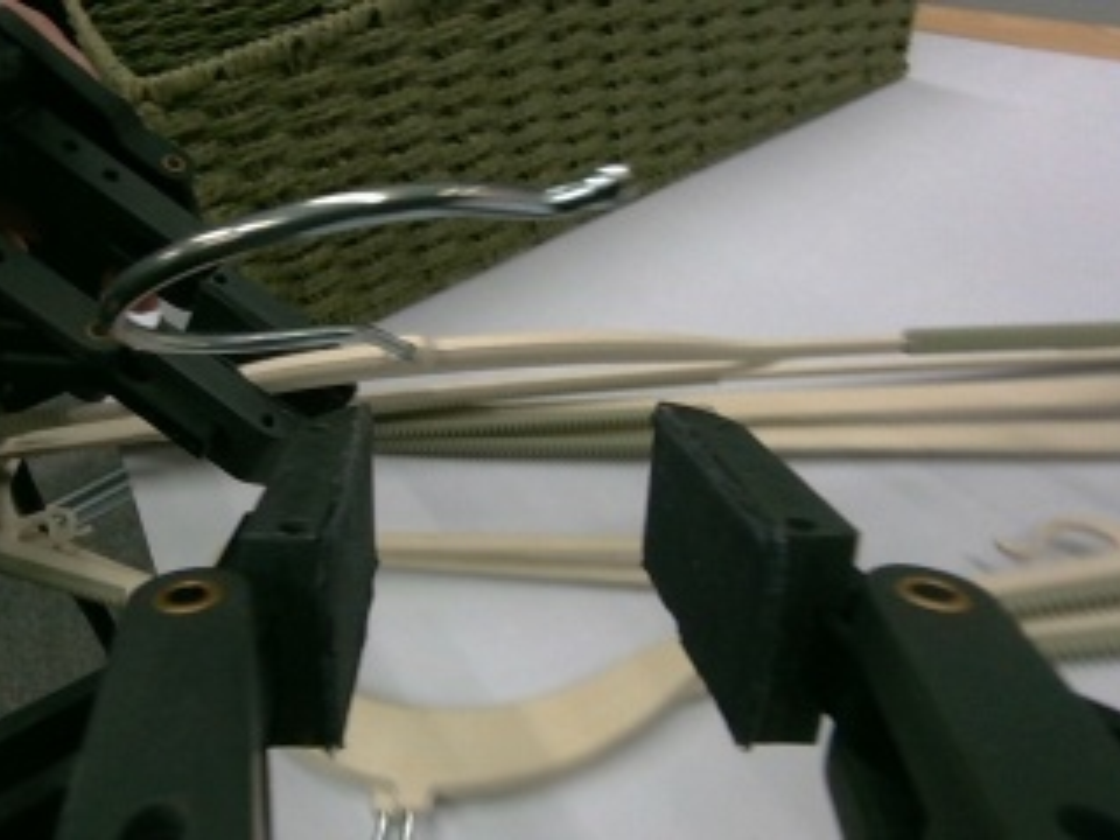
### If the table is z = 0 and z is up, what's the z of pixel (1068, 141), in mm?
0 mm

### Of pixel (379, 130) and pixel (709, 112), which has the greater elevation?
pixel (379, 130)

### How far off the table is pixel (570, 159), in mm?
34 mm

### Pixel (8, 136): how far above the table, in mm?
138 mm

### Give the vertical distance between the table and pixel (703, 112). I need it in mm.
30 mm

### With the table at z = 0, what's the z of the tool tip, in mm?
99 mm

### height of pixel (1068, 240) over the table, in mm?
0 mm

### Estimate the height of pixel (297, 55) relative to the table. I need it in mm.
112 mm

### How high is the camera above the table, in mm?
178 mm

